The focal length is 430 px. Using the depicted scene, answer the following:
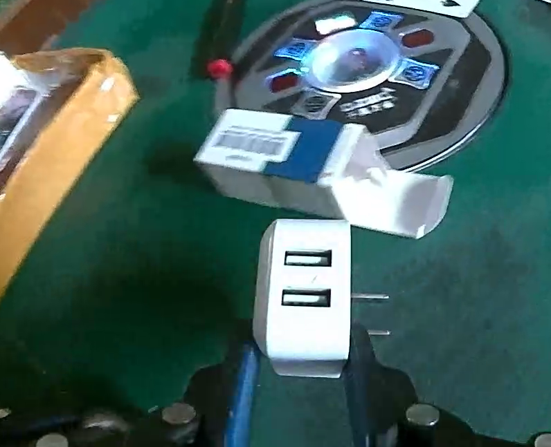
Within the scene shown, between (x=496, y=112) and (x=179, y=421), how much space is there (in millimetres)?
207

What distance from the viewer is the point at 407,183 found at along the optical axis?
0.20 m

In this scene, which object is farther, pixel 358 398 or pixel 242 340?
pixel 242 340

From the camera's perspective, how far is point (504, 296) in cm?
15.4

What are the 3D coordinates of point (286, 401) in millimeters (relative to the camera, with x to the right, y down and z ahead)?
(4, 73, 164)

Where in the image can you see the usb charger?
[300,298]

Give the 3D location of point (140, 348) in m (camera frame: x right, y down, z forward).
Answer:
(-0.068, 0.063, 0.201)

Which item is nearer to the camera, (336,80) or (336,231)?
(336,231)

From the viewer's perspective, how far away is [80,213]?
27.2cm

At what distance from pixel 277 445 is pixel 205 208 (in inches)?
5.15

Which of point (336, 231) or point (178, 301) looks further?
point (178, 301)

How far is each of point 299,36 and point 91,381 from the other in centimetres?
26.1

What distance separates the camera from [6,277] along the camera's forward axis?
262 millimetres

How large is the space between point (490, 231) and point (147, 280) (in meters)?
0.17

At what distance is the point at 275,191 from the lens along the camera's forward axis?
193 mm

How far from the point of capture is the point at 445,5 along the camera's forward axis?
0.834 ft

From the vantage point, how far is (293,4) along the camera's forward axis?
31.4cm

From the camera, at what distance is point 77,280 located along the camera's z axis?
241 millimetres
